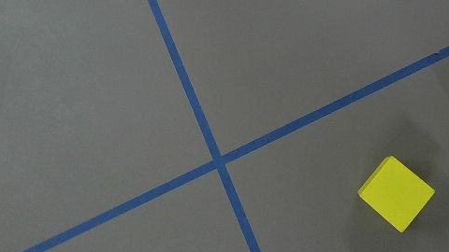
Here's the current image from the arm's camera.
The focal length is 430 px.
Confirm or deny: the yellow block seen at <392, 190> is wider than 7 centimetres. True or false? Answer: False.
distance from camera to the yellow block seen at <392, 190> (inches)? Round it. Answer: 16 inches.
